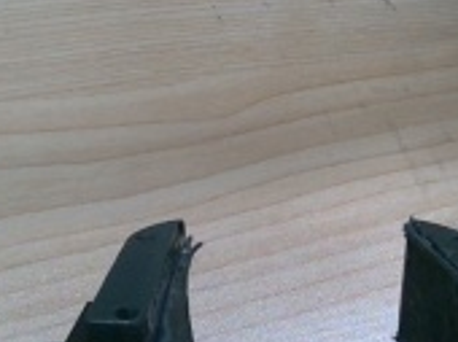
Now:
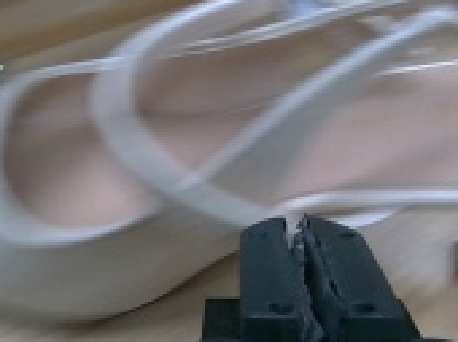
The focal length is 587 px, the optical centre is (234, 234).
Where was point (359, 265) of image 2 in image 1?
on the gripper
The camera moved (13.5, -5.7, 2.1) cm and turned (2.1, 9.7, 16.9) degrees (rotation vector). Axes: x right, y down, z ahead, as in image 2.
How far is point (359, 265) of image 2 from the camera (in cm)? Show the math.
Match in image 1: it moves with the camera, so can't triangulate
Depth ≈ 9.0 cm
